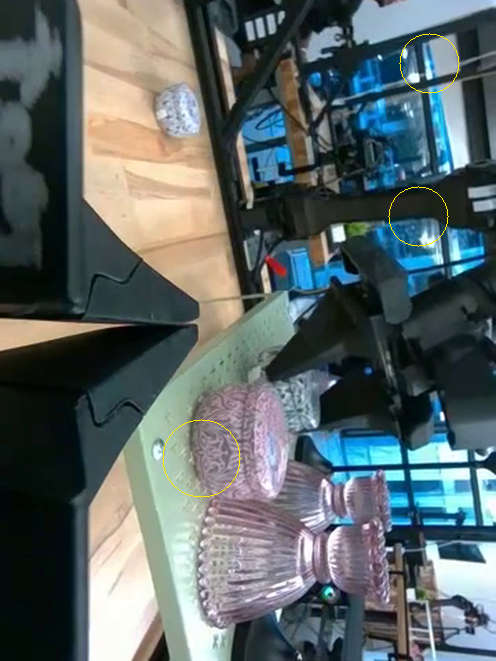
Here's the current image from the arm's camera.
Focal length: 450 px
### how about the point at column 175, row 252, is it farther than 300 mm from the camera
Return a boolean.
true

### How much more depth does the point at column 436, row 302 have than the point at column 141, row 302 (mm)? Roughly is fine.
About 222 mm.

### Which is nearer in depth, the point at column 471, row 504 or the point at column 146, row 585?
The point at column 146, row 585 is closest.

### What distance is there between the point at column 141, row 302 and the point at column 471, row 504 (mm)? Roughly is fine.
My estimate is 4671 mm.

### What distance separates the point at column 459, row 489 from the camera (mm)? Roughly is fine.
Somewhere near 4096 mm.

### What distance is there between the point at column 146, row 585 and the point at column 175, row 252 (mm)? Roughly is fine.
Approximately 350 mm.

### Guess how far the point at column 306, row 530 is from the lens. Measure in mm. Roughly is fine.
Approximately 260 mm.

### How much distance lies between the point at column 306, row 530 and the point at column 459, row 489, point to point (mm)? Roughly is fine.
About 4453 mm.

